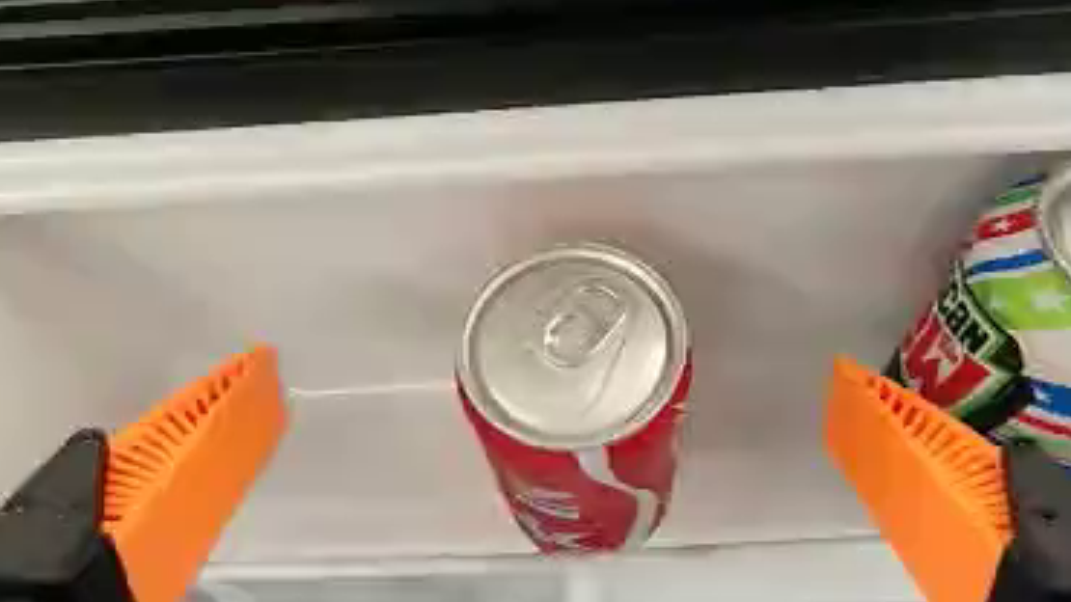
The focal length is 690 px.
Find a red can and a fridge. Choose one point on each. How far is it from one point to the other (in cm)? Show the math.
Red can: at (574, 366), depth ≈ 15.6 cm
Fridge: at (85, 198), depth ≈ 15.3 cm
Offset in the image plane ≈ 11.5 cm
Depth offset = 15.6 - 15.3 = 0.3 cm
Total distance = √(offset in the image plane² + depth offset²) = √(11.5² + 0.3²) = 11.5 cm
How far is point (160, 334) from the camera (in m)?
0.220
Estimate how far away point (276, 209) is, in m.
0.180
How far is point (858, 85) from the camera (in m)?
0.147
